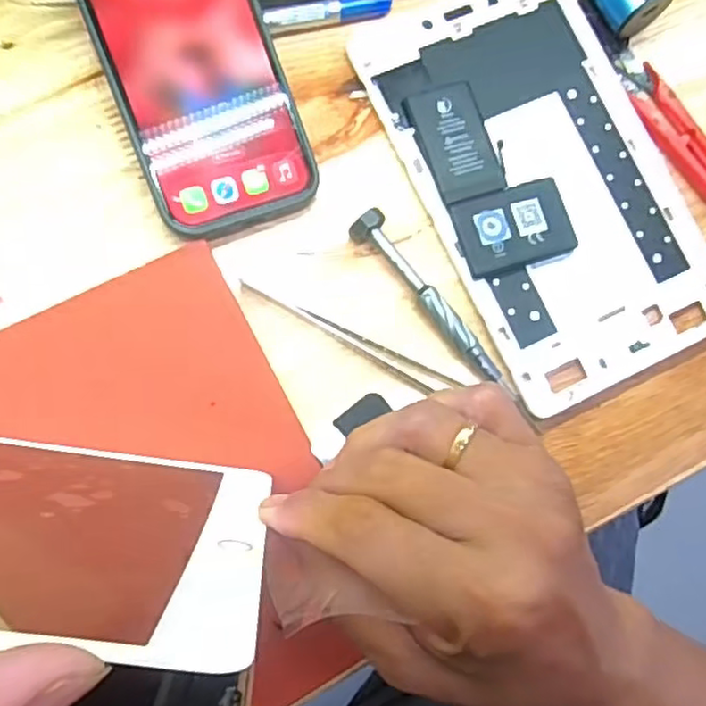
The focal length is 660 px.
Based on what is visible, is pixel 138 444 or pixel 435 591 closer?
pixel 435 591

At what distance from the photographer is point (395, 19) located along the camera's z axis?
0.34m

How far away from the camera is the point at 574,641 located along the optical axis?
7.74 inches

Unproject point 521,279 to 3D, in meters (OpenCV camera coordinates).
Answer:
(0.081, -0.034, 0.320)

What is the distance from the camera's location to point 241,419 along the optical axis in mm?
289

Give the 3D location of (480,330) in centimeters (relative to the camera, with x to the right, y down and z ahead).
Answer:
(6.1, -1.0, 31.7)

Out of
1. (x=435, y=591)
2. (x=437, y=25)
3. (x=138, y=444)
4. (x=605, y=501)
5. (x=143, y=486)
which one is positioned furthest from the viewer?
(x=437, y=25)

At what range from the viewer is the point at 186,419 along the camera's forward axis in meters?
0.28

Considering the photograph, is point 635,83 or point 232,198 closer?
point 232,198

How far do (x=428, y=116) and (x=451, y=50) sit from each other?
0.128ft

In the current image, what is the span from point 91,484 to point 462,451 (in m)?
0.13

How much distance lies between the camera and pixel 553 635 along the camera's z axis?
18.8cm

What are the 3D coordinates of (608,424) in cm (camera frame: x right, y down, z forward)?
(12.3, 3.5, 31.6)

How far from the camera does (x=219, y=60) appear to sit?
305mm

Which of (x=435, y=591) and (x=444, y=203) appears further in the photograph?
(x=444, y=203)

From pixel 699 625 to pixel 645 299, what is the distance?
93.5 cm

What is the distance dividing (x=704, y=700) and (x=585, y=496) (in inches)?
3.74

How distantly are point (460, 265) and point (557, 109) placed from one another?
96mm

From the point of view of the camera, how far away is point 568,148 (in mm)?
335

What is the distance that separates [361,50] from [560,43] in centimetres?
10.3

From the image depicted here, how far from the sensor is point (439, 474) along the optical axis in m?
0.20

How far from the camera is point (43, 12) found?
320mm

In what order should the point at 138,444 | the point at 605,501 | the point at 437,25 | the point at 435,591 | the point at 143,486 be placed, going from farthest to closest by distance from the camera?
the point at 437,25 > the point at 605,501 > the point at 138,444 > the point at 143,486 > the point at 435,591
